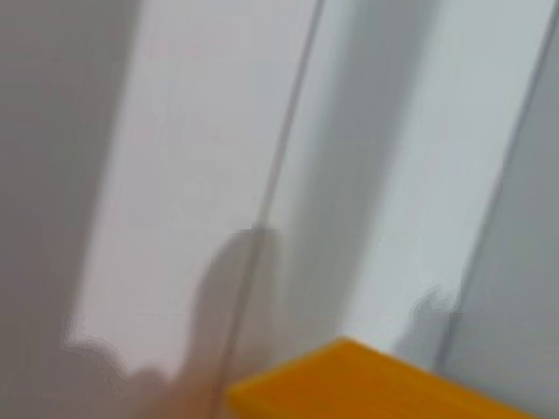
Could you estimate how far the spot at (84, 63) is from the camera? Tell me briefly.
Roughly 331 millimeters from the viewpoint.
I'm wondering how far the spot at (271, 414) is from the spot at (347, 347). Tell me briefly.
The distance is about 101 millimeters.
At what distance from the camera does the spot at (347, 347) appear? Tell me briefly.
It's roughly 504 millimeters from the lens.
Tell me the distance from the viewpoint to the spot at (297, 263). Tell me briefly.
Somewhere near 518 millimeters.
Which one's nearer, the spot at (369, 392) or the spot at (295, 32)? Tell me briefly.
Looks like the spot at (295, 32).
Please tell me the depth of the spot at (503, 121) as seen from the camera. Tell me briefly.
Around 722 millimeters.
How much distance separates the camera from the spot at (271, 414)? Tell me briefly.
417 millimeters from the camera.
